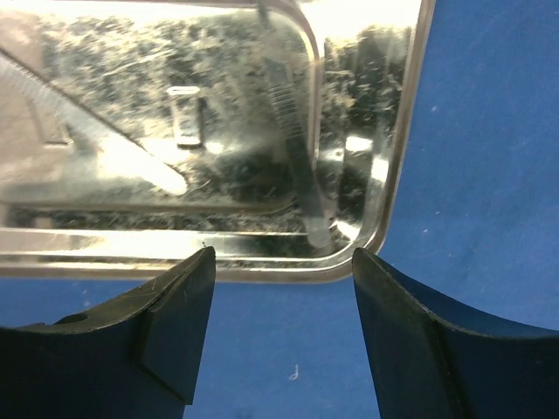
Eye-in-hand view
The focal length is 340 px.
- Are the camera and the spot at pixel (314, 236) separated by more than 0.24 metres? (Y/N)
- N
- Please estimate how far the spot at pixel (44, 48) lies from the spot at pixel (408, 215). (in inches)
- Roughly 6.8 inches
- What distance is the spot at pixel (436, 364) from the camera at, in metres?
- Roughly 0.066 metres
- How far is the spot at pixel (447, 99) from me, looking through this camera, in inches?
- Roughly 5.7 inches
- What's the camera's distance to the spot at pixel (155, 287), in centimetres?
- Roughly 9.7 centimetres
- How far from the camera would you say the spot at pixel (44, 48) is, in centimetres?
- Roughly 13.2 centimetres
